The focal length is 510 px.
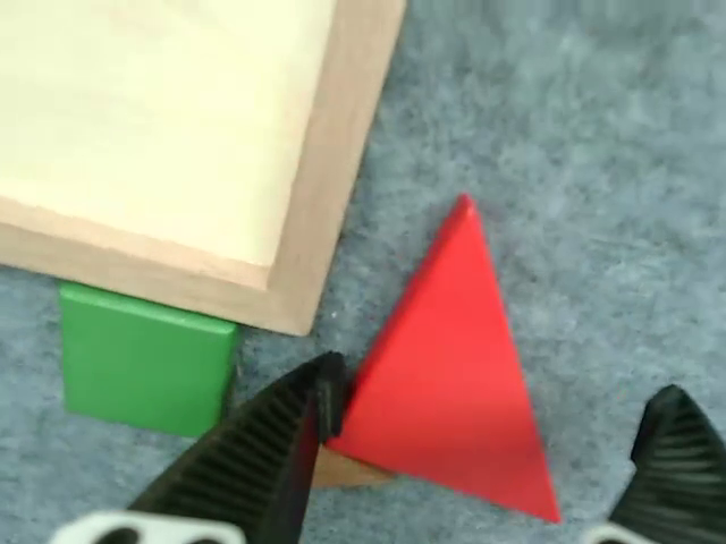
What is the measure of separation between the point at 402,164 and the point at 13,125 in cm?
7.1

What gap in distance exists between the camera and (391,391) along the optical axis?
114 millimetres

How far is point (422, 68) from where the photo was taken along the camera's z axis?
8.9 centimetres

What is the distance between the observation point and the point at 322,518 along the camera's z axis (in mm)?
151

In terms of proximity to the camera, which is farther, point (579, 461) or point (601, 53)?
point (579, 461)

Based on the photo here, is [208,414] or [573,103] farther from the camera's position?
[208,414]

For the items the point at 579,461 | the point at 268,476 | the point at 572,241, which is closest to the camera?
the point at 268,476

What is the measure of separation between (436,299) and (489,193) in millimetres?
24

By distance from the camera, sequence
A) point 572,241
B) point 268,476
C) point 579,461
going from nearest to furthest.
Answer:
point 268,476 → point 572,241 → point 579,461

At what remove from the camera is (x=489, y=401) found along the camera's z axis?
4.55 inches

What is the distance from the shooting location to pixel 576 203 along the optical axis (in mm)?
102

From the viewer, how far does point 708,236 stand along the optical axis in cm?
10.5

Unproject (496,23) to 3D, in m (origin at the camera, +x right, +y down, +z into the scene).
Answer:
(0.020, -0.042, 0.086)

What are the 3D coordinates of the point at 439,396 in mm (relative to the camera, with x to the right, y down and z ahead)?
(14, 28, 114)

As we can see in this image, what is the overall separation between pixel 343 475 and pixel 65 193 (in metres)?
0.089

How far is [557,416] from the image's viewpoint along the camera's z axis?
130 millimetres

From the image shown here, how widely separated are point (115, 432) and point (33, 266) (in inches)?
2.18

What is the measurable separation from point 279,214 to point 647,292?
8.1 centimetres

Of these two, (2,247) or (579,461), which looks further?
(579,461)

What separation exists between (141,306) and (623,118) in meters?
0.100

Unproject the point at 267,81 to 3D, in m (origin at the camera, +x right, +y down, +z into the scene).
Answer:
(-0.019, -0.034, 0.090)

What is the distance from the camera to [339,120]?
3.44 inches

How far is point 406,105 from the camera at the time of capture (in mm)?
93
